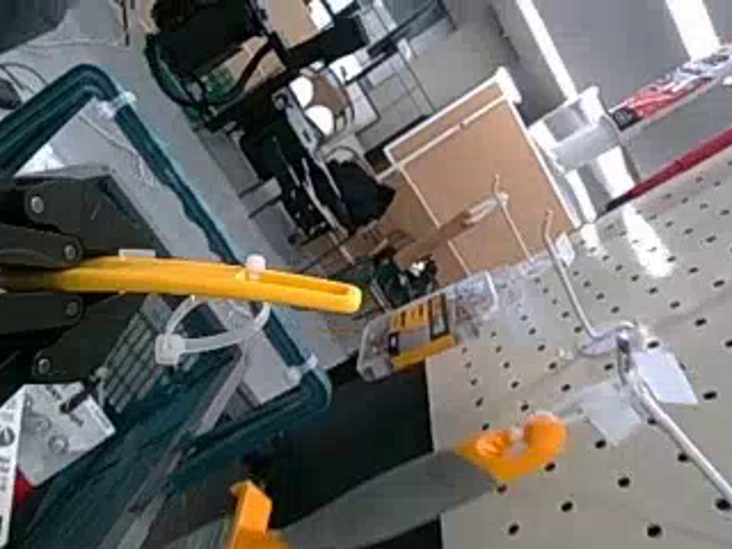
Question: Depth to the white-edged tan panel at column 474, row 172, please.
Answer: Approx. 3.37 metres.

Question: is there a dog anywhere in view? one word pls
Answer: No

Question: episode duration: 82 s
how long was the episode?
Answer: The episode lasted 82 s.

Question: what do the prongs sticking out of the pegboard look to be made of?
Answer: Metal wire

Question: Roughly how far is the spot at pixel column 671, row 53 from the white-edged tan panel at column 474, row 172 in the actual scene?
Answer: Approx. 1.51 metres.

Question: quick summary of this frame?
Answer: A tilted wrist-camera view of a cluttered workshop or lab, with a yellow gripper finger near a pegboard that has metal hooks and hanging items.

